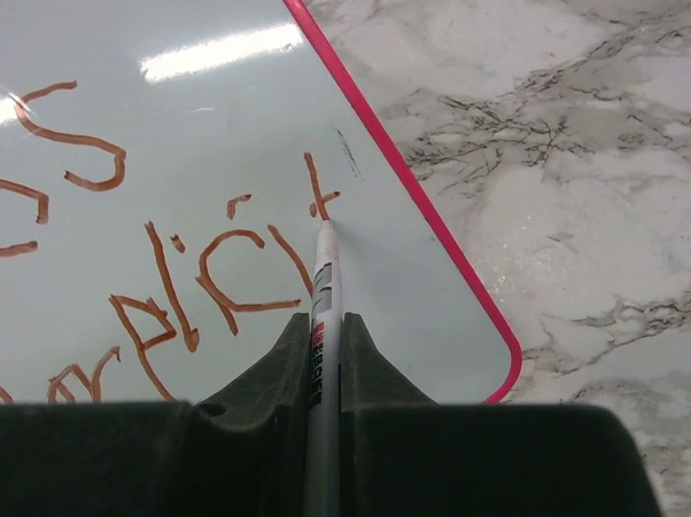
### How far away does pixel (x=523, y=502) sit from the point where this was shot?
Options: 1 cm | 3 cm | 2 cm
3 cm

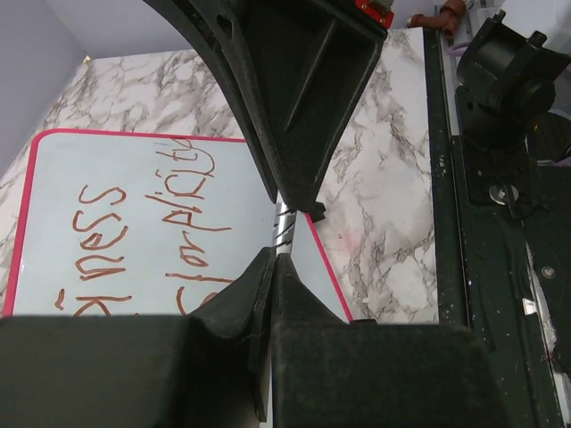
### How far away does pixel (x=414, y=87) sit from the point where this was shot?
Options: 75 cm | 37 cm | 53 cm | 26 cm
53 cm

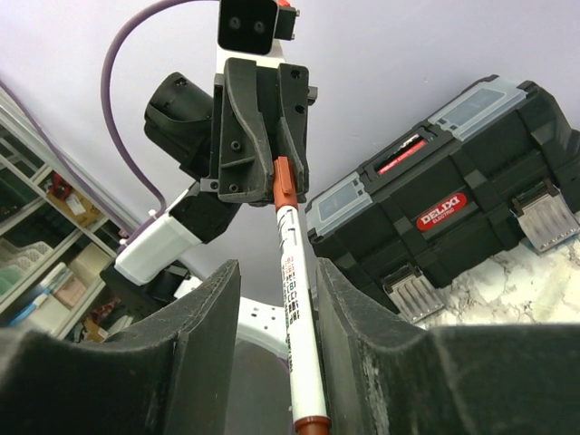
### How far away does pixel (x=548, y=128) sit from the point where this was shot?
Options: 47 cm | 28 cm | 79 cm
47 cm

